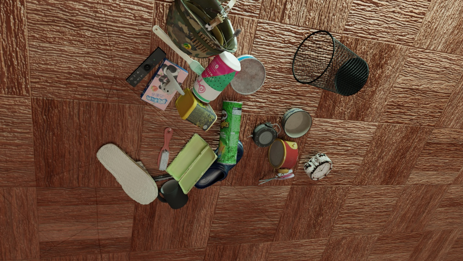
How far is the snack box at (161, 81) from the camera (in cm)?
108.1
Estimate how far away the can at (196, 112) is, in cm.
110.3
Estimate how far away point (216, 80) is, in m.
1.031
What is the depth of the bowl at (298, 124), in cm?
128.2
